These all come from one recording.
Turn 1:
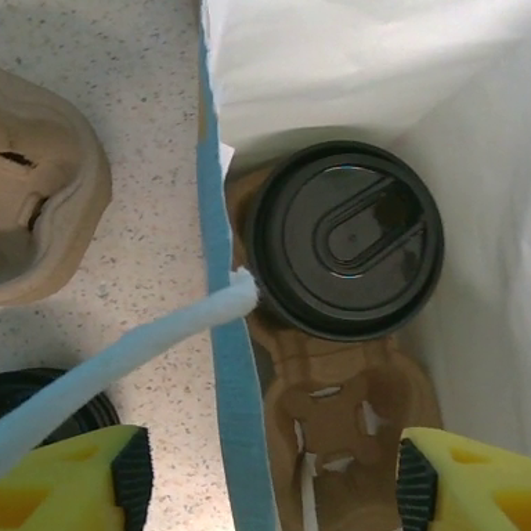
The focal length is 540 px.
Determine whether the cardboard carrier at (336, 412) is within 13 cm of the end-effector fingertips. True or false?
False

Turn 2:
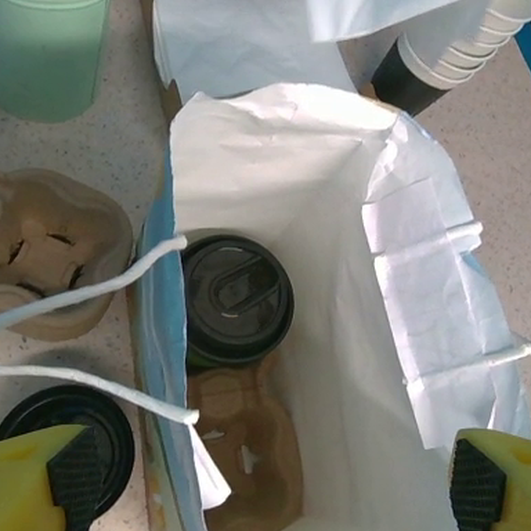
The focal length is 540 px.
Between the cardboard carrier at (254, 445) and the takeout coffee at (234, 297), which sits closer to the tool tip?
The takeout coffee

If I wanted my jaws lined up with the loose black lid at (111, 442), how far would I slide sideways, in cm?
Left by 11.0 cm

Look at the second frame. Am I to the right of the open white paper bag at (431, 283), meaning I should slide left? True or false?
False

